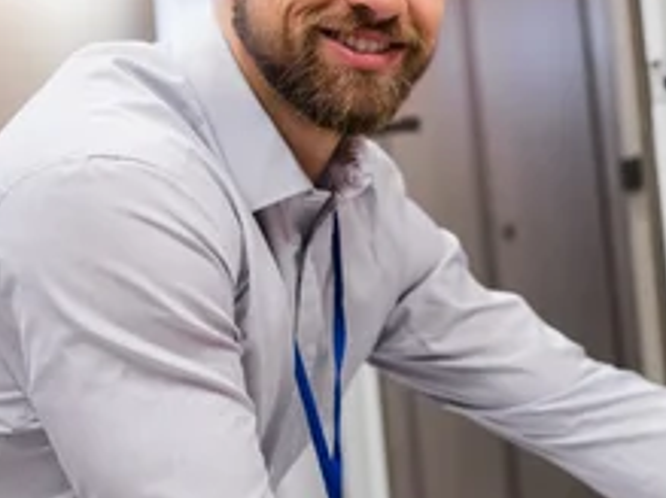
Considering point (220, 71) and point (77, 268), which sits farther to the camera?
point (220, 71)

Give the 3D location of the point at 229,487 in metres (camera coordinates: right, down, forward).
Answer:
(-0.07, 0.16, 1.07)

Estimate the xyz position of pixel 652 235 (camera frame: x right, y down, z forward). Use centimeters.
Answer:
(41, -2, 202)

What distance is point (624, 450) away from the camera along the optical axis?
4.89 feet

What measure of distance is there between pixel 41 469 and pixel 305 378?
241 millimetres

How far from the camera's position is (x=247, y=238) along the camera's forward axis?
1.24m

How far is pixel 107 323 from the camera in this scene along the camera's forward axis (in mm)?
1093

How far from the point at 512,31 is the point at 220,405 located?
4.04ft

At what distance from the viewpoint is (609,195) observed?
2091 mm

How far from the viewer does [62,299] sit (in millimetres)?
1101

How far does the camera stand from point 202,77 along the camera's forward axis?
1323 mm

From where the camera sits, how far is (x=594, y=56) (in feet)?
6.89

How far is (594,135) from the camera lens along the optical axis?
6.93 ft

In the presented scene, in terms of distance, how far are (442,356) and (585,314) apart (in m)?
0.62

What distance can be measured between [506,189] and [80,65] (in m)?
1.01

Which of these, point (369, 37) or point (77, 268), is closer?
point (77, 268)

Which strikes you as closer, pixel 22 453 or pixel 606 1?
pixel 22 453

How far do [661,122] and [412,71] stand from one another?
74 centimetres

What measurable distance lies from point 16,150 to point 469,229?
112cm

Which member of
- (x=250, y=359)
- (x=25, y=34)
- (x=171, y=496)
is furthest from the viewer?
(x=25, y=34)

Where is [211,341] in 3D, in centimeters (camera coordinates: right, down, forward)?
(-8, 7, 113)

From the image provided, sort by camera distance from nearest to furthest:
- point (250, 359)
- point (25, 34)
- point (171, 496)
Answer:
point (171, 496) < point (250, 359) < point (25, 34)

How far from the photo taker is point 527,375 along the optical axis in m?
1.53
